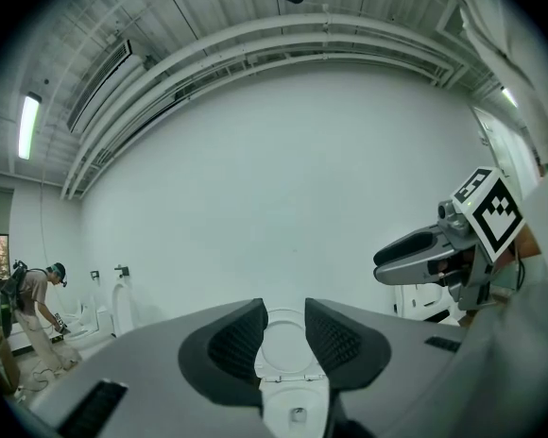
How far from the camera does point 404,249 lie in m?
0.16

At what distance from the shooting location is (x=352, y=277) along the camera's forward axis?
0.73 metres

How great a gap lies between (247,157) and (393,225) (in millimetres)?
1052

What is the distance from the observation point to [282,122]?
0.93 meters

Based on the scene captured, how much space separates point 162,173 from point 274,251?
3.958 ft

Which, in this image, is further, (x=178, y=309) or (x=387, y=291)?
(x=178, y=309)

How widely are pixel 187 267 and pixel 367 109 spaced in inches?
71.78

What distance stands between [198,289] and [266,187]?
33.32 inches

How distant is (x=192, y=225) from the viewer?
95.1 centimetres

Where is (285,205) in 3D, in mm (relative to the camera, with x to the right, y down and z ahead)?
(70, -83, 850)

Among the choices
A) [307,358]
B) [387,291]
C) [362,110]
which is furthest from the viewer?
[362,110]

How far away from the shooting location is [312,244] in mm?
794

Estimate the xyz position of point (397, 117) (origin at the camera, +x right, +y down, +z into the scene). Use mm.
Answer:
(981, -850, 789)

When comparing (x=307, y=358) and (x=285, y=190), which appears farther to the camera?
(x=285, y=190)

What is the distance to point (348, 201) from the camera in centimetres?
78.7

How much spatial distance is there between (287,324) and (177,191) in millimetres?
1182

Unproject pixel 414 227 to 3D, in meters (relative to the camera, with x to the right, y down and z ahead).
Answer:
(0.903, 0.040, 0.684)

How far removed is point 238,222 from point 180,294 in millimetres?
733

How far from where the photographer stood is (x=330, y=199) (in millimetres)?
808

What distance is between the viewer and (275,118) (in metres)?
0.95

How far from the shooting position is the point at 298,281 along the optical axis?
77.8 centimetres

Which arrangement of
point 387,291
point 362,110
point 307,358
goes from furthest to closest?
point 362,110 > point 387,291 > point 307,358
